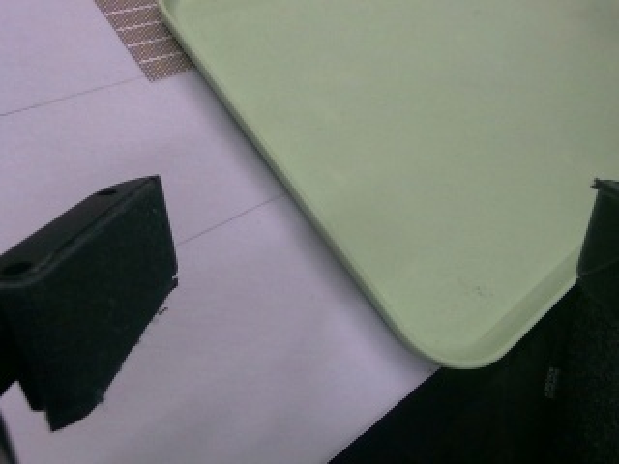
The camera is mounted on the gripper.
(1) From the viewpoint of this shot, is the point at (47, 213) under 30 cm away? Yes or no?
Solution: yes
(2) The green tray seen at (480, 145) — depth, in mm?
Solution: 238 mm
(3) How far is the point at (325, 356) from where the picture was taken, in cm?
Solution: 17.4 cm
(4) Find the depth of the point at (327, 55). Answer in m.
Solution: 0.247 m
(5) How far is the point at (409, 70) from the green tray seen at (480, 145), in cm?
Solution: 6.5 cm
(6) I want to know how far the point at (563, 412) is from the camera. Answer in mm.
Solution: 226 mm
